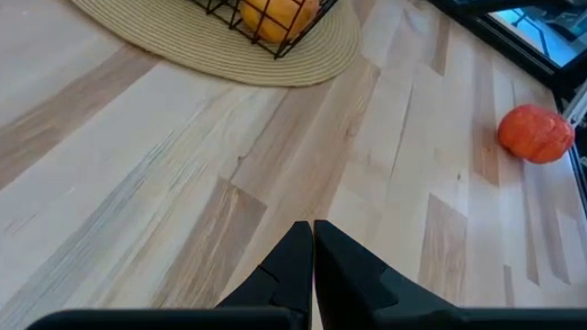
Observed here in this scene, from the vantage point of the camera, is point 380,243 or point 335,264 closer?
point 335,264

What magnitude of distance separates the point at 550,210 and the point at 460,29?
0.350m

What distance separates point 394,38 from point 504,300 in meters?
0.349

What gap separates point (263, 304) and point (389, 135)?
33.8 centimetres

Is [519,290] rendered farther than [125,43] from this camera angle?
Yes

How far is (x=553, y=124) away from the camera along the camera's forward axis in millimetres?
437

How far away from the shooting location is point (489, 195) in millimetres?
400

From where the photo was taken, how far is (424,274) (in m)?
0.293

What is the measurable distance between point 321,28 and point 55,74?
0.287 meters

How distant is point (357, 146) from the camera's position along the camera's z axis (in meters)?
0.344

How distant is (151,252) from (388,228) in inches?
7.38

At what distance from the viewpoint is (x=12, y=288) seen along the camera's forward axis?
166 millimetres

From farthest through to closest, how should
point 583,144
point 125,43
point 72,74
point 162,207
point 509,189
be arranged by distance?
point 583,144
point 509,189
point 125,43
point 72,74
point 162,207

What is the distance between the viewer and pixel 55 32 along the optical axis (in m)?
0.259

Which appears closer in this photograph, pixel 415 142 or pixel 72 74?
pixel 72 74

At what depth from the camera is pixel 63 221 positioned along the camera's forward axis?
19.3 centimetres

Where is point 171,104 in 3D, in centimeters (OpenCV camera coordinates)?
(-9.2, -4.6, 27.2)

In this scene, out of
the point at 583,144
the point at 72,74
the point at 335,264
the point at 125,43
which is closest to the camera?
the point at 335,264

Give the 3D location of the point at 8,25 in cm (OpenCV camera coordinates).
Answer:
(-19.8, -9.7, 24.4)

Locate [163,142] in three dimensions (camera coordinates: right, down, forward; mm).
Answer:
(-90, -16, 250)

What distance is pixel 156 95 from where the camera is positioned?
0.270m

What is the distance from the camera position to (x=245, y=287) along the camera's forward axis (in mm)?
65

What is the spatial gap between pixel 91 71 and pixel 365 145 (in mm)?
238
